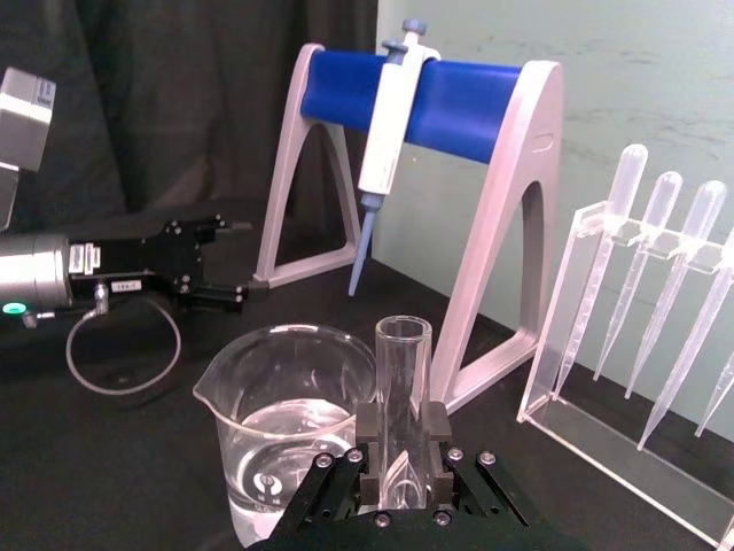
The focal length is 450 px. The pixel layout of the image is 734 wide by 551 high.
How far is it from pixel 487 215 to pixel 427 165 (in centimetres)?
58.6

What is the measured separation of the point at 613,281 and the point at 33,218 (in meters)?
0.889

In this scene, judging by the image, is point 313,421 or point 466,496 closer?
point 466,496

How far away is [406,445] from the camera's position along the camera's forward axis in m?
0.142

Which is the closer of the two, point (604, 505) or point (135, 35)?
point (604, 505)

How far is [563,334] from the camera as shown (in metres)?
0.349

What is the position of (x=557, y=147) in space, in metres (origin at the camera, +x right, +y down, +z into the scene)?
(0.145, -0.098, 0.340)

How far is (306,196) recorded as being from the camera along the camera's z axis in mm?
998

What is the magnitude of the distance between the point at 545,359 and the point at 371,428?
0.262m

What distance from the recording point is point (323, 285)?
0.593 m

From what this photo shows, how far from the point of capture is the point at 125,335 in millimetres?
464

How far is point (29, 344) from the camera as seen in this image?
444 mm

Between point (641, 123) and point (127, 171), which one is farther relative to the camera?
point (127, 171)

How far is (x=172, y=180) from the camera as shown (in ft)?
2.607

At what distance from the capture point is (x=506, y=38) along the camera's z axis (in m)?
0.710

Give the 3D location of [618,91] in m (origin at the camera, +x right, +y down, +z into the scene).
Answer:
(0.350, -0.257, 0.620)

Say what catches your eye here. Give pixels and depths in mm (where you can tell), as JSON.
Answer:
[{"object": "beaker", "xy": [287, 425]}, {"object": "tube", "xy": [404, 373], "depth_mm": 138}]

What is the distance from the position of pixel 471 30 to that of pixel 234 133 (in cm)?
45.0
